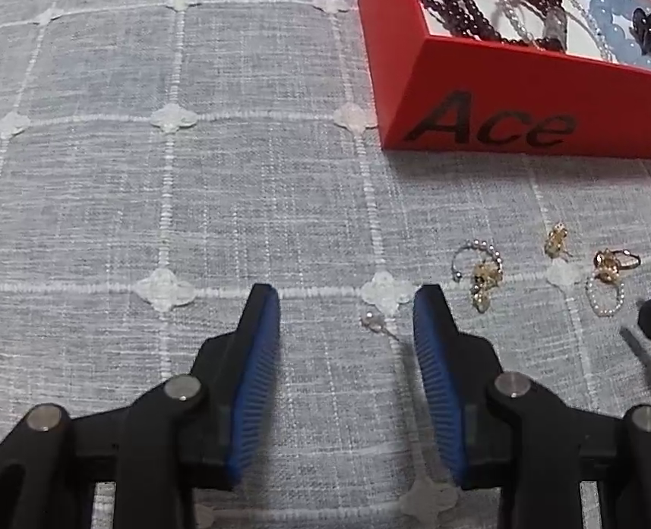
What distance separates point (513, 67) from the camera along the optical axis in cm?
13.1

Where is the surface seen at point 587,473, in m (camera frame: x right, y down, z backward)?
(0.044, 0.039, -0.067)

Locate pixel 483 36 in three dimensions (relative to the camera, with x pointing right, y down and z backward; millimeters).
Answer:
(57, -80, -146)

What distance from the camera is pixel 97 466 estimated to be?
0.227ft

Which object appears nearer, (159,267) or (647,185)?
(159,267)

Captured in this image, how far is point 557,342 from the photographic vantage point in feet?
0.505

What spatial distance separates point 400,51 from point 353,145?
0.137ft

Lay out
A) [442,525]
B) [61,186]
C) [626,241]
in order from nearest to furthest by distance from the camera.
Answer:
[442,525] → [61,186] → [626,241]

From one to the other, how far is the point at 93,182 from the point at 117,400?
3.06 inches

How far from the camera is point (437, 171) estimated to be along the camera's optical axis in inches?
6.83

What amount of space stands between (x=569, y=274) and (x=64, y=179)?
0.637ft

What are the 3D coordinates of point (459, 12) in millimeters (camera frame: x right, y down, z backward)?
(51, -93, -152)

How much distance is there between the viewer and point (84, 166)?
0.156 m

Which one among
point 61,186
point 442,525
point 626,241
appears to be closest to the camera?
point 442,525

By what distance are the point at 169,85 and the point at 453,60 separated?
113 mm

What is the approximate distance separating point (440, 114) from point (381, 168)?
31 mm

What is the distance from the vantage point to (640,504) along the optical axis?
52 millimetres

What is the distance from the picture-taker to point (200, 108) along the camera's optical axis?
6.73 inches

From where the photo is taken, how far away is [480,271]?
160 mm

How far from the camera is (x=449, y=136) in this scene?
168 millimetres

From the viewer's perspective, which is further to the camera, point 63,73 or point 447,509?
point 63,73

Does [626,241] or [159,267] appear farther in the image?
[626,241]

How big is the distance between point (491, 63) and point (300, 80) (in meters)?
0.082
